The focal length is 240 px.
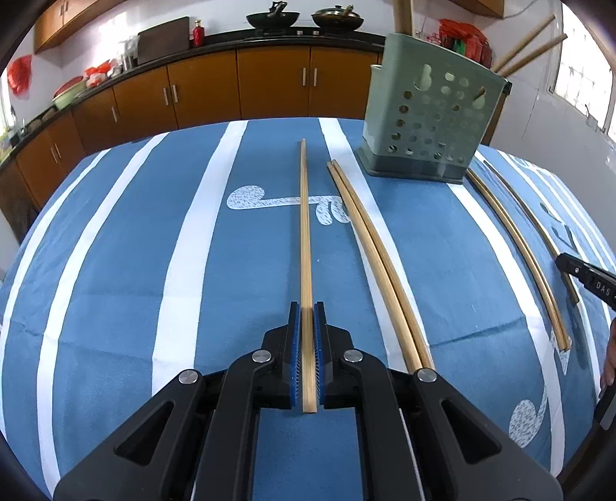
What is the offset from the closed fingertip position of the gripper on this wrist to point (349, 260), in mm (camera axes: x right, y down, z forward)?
(28, -28, 25)

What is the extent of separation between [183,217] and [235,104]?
3.995 feet

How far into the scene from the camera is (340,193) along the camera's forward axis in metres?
0.20

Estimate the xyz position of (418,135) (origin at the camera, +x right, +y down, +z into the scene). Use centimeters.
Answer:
(10.5, -10.8, 18.9)

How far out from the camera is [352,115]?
4.055 ft

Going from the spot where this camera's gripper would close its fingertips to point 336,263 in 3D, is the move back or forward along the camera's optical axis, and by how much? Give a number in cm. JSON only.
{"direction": "forward", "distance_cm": 2.3}

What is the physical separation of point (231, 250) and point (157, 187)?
0.425 feet

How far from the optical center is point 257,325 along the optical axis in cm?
12.4

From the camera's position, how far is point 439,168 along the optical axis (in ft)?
0.71

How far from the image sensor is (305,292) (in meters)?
0.13

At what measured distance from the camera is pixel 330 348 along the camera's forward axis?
0.265ft

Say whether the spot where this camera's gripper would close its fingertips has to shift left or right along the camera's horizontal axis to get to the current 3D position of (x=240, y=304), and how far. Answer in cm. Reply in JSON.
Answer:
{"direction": "left", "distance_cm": 3.8}

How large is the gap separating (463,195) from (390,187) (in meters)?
0.09

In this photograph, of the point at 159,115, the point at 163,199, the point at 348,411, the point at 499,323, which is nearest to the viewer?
the point at 348,411

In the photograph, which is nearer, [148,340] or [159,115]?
[148,340]

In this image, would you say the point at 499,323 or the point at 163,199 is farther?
the point at 163,199

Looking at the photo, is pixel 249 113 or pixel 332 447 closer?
pixel 332 447

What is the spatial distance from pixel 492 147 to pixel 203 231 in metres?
2.21

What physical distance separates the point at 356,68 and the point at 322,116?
0.36m

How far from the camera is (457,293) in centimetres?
14.0

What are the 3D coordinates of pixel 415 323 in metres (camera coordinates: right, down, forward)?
(0.063, 0.042, 0.123)

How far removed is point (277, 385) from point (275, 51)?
1331 mm

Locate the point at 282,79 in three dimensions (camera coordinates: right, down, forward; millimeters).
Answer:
(-132, -897, 1014)

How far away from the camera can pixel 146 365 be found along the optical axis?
10.1 cm

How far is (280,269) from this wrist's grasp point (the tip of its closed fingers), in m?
0.03

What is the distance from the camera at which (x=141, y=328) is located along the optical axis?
0.377ft

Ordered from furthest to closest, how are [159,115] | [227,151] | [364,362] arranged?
[159,115]
[227,151]
[364,362]
